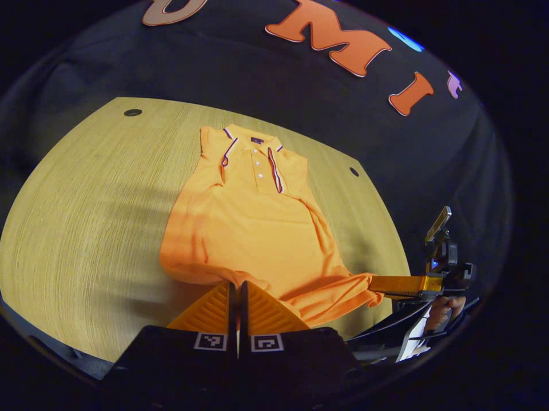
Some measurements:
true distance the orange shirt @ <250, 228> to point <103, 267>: 9.8 inches
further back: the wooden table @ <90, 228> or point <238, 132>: point <238, 132>
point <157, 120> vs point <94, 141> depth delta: 5.7 inches
